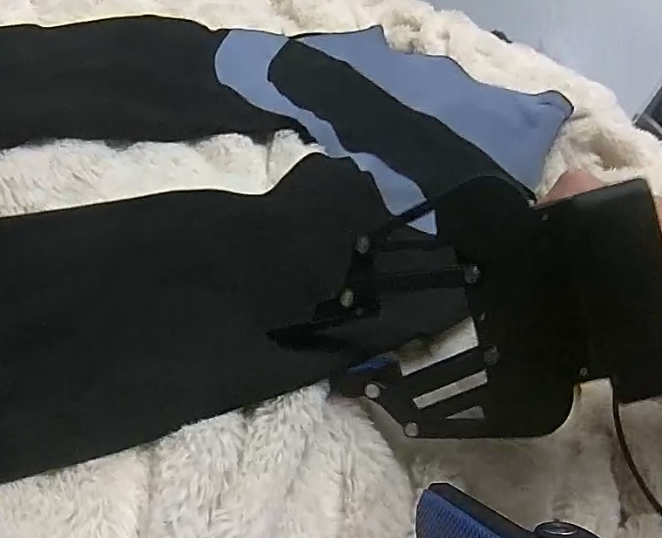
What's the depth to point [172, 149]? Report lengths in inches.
15.9

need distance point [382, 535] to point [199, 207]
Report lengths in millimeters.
192

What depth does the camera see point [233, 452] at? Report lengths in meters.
0.256

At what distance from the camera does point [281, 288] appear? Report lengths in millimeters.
342

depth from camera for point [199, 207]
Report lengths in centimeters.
34.7

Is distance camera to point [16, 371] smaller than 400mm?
yes

